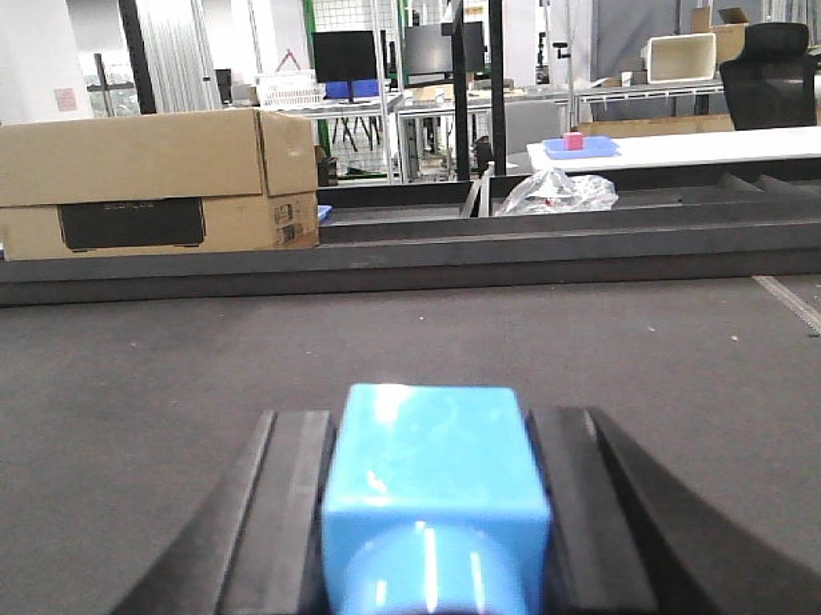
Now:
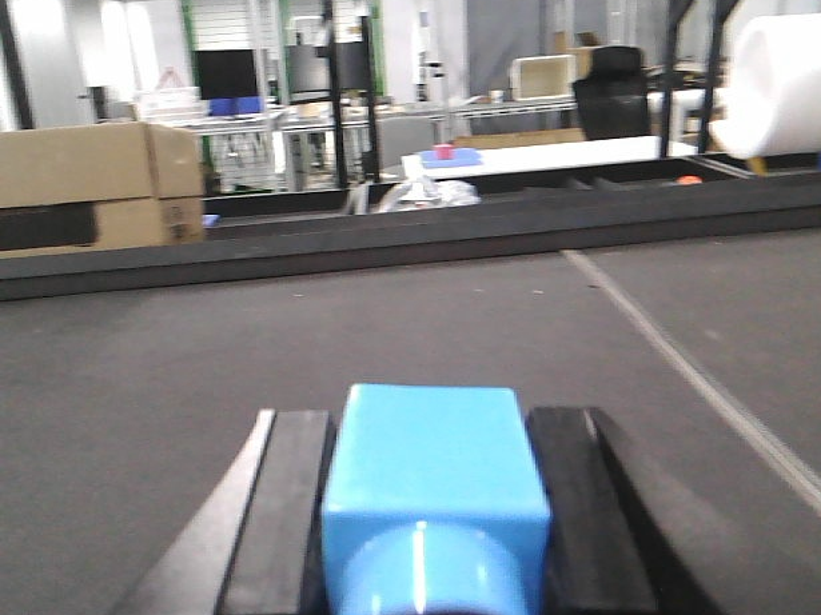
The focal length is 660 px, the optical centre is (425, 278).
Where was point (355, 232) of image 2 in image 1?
[488, 243]
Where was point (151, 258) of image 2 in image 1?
[260, 263]
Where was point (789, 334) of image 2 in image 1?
out of view
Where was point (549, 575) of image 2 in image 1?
on the gripper
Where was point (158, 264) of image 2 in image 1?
[267, 270]
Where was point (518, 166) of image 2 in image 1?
[662, 159]
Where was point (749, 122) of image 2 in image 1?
out of view
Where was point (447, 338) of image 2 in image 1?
[616, 395]
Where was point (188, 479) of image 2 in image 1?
hidden
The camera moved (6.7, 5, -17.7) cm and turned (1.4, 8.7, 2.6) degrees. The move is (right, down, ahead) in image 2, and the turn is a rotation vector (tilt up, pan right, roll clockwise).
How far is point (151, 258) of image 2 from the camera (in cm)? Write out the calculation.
Match in image 1: (260, 263)
Lens distortion: small
With the camera's turn undone = (260, 263) rotated by (-1.4, -8.7, -2.6) degrees = (148, 289)
Parallax in y = 289 - 258 = 31 px
Pixels from centre = 289 - 278 = 11 px
Depth = (focal length * move down - pixels from centre * move ahead) / parallax = (660 * 5 - 11 * (-17.7)) / 31 = (3300 - (-194.7)) / 31 = 3494.7 / 31 = 112.7 cm
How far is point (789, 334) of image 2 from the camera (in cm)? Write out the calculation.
Match in image 1: out of view, so can't triangulate
Estimated depth ~ 80.4 cm
